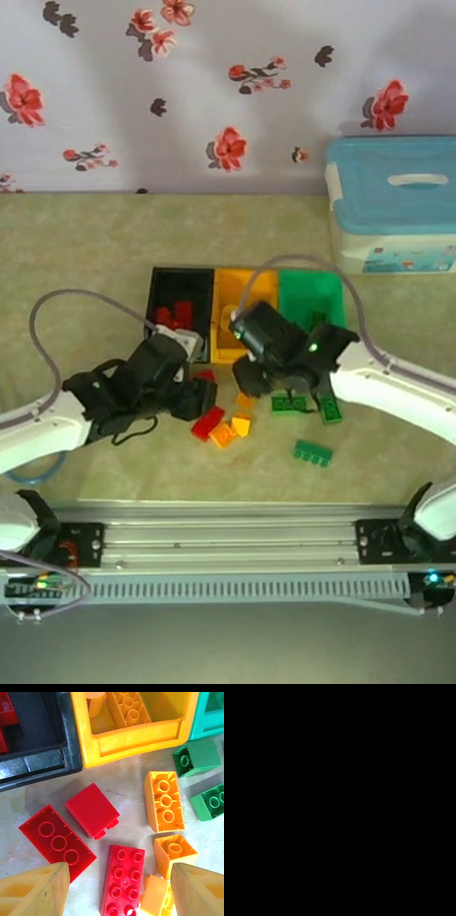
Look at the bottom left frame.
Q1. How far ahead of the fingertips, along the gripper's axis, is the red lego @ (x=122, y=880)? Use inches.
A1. Approx. 1.7 in

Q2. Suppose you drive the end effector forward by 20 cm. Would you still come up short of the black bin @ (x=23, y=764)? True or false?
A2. False

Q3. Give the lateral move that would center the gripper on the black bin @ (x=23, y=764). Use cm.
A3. 7.8 cm left

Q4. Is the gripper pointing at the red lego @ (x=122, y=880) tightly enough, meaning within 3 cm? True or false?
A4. False

